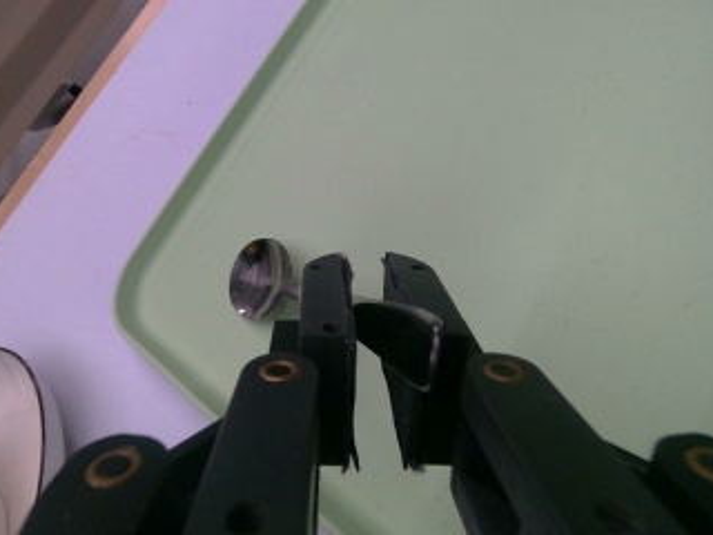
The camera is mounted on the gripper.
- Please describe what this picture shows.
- A black two-fingered gripper is positioned over a shiny metal spoon on a pale green tray, with part of a white dish with a dark rim visible at the left edge.
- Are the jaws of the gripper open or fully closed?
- The jaws of the gripper are open.
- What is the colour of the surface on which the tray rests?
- Light purple.
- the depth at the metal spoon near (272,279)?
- 20.2 cm
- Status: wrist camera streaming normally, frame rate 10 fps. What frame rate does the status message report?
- 10 fps.
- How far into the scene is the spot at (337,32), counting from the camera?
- 27.4 cm
